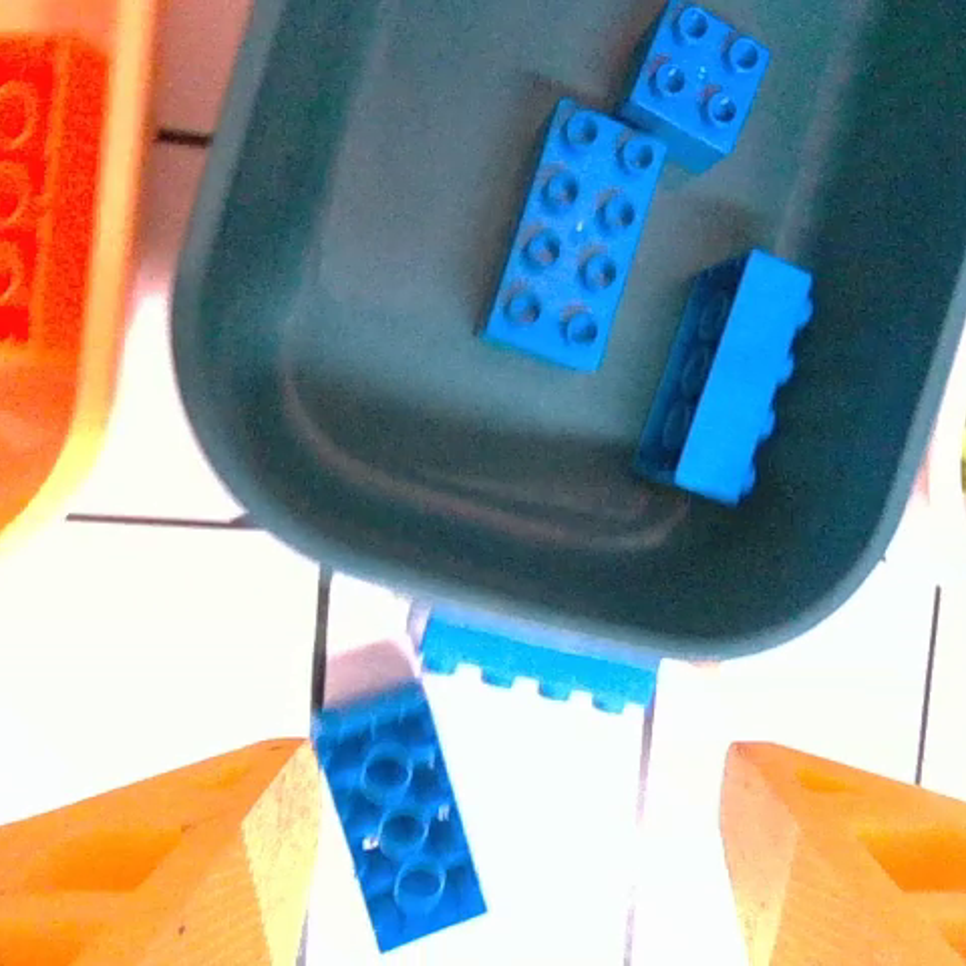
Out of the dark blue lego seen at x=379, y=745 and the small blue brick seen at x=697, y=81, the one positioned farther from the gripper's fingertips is the small blue brick.
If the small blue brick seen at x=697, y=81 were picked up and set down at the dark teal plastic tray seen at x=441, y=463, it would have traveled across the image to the left.
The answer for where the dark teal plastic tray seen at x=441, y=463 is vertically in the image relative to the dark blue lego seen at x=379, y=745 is up.
